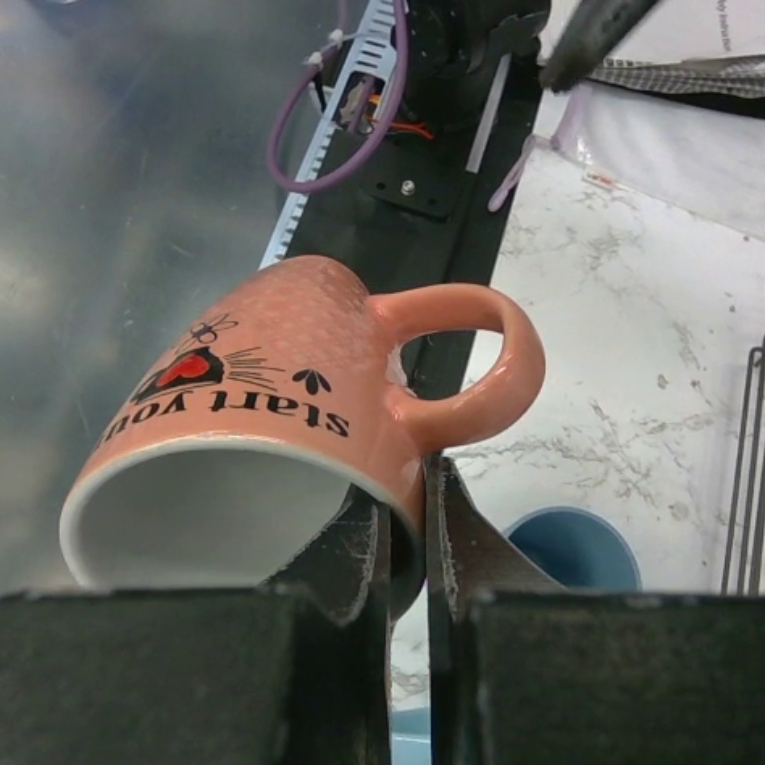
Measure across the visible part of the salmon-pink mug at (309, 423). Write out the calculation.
True size ≈ 7.4 cm
Endpoints: (111, 421), (508, 425)
Size in pixels = √((508 - 111)² + (425 - 421)²) = 397 px
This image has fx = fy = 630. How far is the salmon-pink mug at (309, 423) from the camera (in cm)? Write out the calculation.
Distance from the camera = focal length × true size / size in pixels = 630 × 7.4 / 397 = 11.7 cm
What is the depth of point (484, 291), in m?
0.14
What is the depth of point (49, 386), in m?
0.41
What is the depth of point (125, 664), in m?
0.03
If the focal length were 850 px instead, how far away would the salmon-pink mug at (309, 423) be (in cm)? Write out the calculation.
Distance from the camera = focal length × true size / size in pixels = 850 × 7.4 / 397 = 15.8 cm
